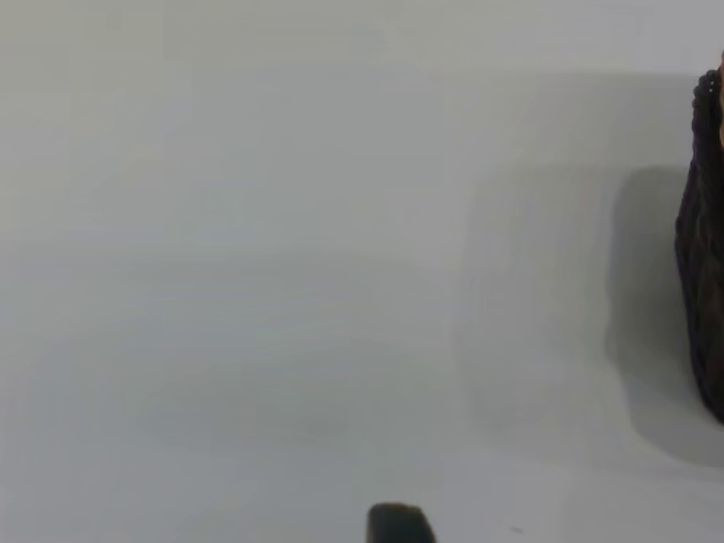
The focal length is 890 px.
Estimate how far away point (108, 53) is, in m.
0.633
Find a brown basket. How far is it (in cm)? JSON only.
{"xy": [699, 225], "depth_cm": 46.0}
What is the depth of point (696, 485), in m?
0.492
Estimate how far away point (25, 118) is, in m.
0.608
